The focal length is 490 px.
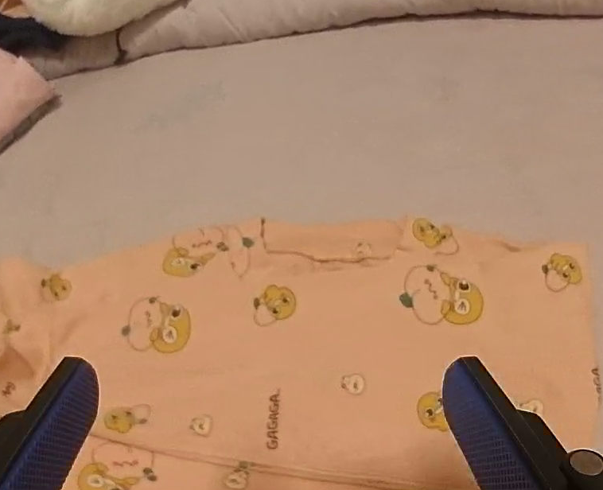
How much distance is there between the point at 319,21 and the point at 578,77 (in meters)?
0.30

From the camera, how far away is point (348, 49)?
1.669ft

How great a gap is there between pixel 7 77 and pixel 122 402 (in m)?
0.49

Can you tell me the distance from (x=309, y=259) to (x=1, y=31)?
59.6cm

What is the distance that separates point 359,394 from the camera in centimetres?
24.8

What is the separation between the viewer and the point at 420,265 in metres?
0.29

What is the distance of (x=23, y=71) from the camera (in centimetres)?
51.9

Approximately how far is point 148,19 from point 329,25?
242 mm

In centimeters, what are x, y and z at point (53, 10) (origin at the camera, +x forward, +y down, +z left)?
(51.9, -30.0, 31.5)

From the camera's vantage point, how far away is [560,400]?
21.7cm

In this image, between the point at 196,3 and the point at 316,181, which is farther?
the point at 196,3

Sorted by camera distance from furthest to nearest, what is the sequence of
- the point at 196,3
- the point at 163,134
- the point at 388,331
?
1. the point at 196,3
2. the point at 163,134
3. the point at 388,331

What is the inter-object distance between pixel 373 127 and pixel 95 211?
9.92 inches

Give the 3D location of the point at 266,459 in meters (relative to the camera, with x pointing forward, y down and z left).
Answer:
(0.232, 0.109, 0.017)

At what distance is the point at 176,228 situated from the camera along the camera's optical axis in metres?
0.37

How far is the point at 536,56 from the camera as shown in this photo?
1.439 feet

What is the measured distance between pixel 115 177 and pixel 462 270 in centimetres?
31.7

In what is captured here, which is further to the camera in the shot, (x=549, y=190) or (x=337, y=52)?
(x=337, y=52)

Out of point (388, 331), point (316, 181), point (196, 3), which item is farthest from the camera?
point (196, 3)

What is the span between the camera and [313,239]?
0.33 m

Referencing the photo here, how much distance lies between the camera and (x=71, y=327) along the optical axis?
0.32m

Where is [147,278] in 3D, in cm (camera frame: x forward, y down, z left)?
(33.4, 2.4, 10.8)

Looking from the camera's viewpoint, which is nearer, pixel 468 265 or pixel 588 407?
pixel 588 407
